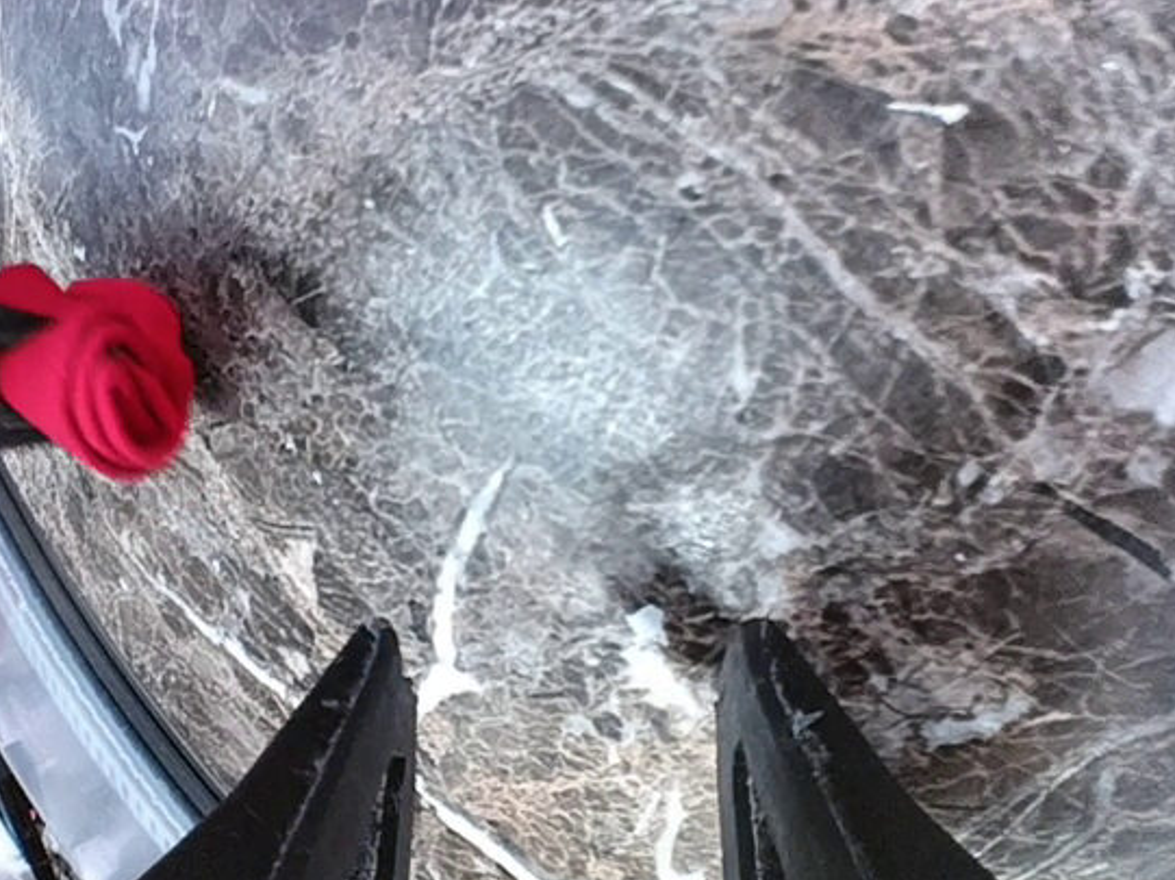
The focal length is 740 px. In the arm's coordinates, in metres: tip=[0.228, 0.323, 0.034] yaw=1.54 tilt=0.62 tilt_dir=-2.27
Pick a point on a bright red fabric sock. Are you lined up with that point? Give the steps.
Bright red fabric sock: pixel (98, 379)
Going straight down, the gripper lands at: (659, 579)
Error right in the image ≈ -0.088 m
Error up in the image ≈ 0.026 m
Image right, in the arm's axes = (cos(yaw), sin(yaw)) = (cos(1.54), sin(1.54)) = (0.031, 1.000)
Image up, in the arm's axes = (-sin(yaw), cos(yaw)) = (-1.000, 0.031)
Move = error right * image right + error up * image up = -0.088 * (0.031, 1.000) + 0.026 * (-1.000, 0.031) = (-0.029, -0.087) m
Target = tip + move = (0.228, 0.323) + (-0.029, -0.087) = (0.199, 0.236) m
Length of the move = sqrt((-0.029)^2 + (-0.087)^2) = 0.092 m
Lined up (within 0.02 m)? 0.092 >= 0.02, so no
